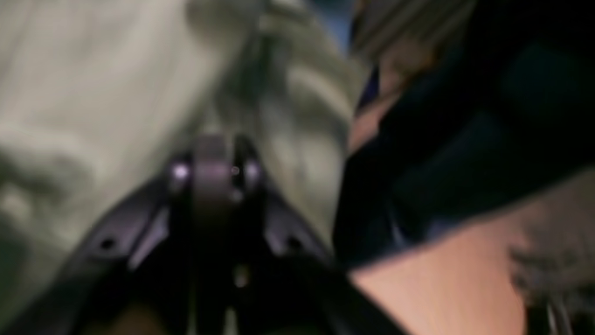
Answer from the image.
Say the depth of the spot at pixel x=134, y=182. ~7 inches
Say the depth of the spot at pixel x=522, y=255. ~63 inches
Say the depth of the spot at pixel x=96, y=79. ~8 inches
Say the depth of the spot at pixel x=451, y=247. ~57 inches
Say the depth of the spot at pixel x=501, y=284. ~59 inches
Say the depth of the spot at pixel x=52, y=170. ~6 inches
